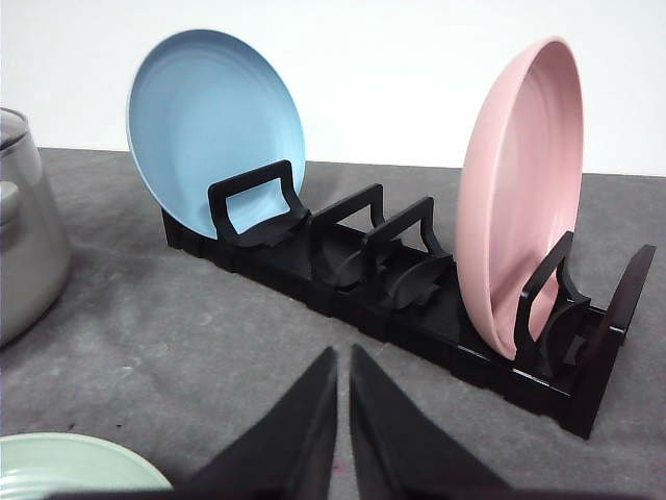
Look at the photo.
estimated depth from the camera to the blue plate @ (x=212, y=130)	46.5 centimetres
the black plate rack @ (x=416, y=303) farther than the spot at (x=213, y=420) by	8.6 centimetres
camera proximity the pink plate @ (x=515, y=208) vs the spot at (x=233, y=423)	the spot at (x=233, y=423)
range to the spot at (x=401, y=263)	43.5 centimetres
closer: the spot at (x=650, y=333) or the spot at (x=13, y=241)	the spot at (x=13, y=241)
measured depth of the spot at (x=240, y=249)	43.2 centimetres
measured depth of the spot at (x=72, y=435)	23.9 centimetres
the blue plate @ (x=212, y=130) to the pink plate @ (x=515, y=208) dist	29.4 centimetres
